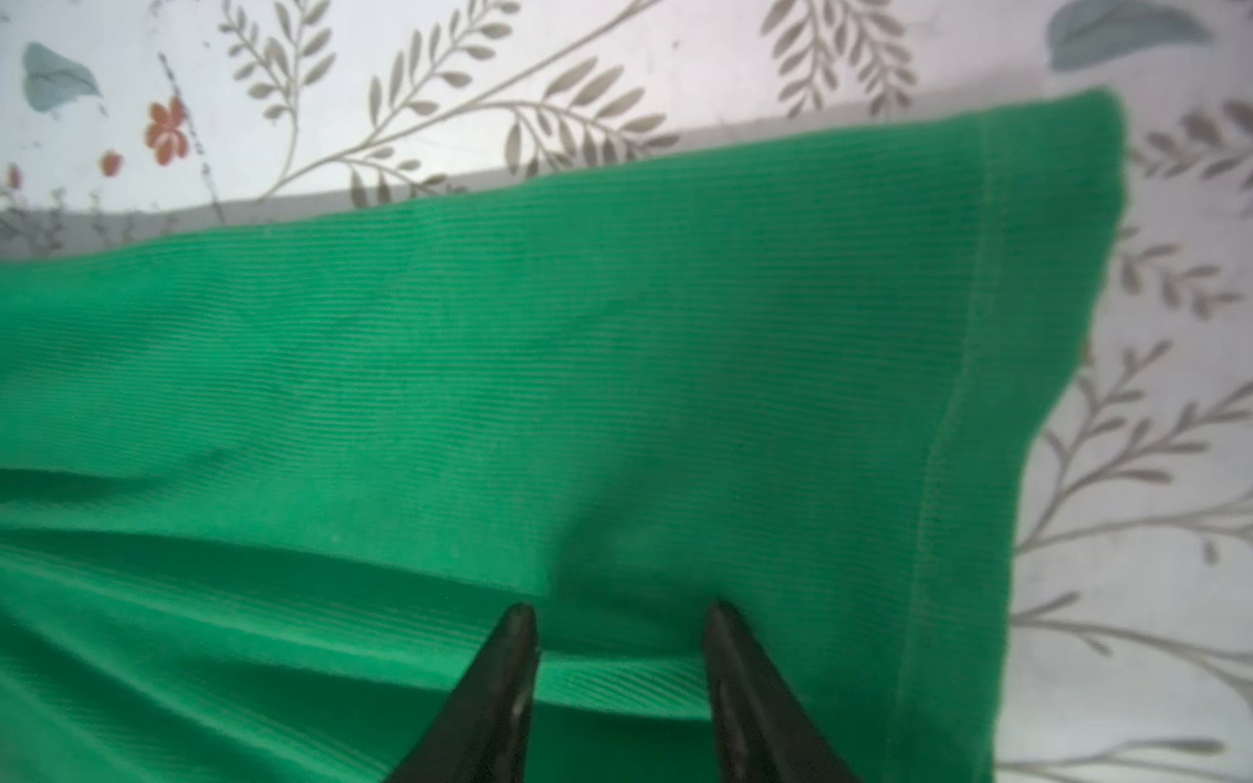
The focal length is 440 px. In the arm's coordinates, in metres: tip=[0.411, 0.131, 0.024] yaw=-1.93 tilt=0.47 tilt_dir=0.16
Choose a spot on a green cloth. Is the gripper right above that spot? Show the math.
Green cloth: at (615, 395)
Spot straight below the gripper: (622, 618)
Error right in the image ≈ -0.001 m
Error up in the image ≈ 0.048 m
Image right, in the arm's axes = (cos(yaw), sin(yaw)) = (cos(-1.93), sin(-1.93)) = (-0.352, -0.936)
Image up, in the arm's axes = (-sin(yaw), cos(yaw)) = (0.936, -0.352)
Move = error right * image right + error up * image up = -0.001 * (-0.352, -0.936) + 0.048 * (0.936, -0.352) = (0.045, -0.016) m
New position = tip + move = (0.411, 0.131) + (0.045, -0.016) = (0.456, 0.115) m
Distance to move = sqrt(0.045^2 + (-0.016)^2) = 0.048 m
Lined up (within 0.02 m)? 0.048 >= 0.02, so no
